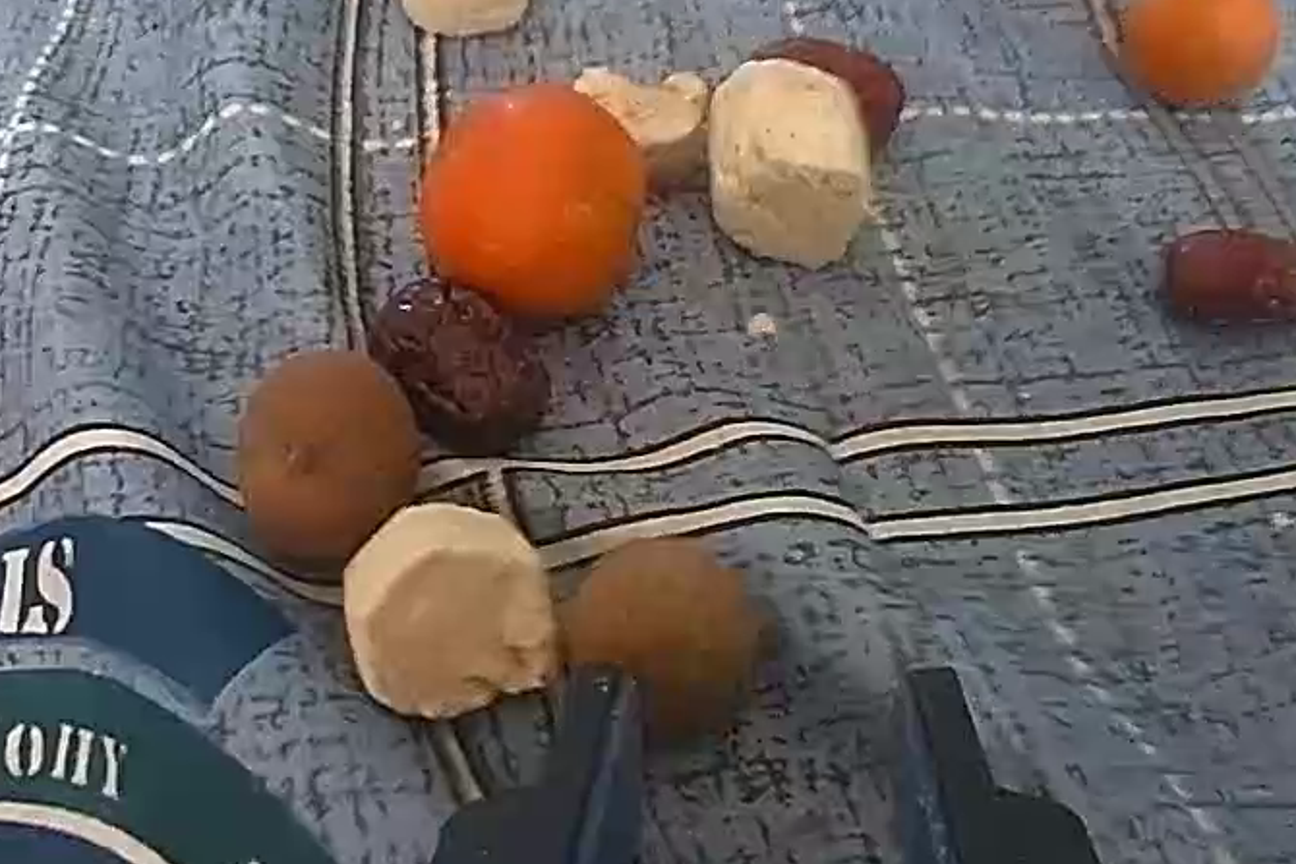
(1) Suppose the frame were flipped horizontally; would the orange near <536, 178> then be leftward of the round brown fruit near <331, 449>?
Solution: yes
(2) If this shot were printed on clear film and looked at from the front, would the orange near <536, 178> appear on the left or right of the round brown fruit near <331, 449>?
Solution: right
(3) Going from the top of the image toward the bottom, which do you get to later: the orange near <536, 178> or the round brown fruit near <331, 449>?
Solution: the round brown fruit
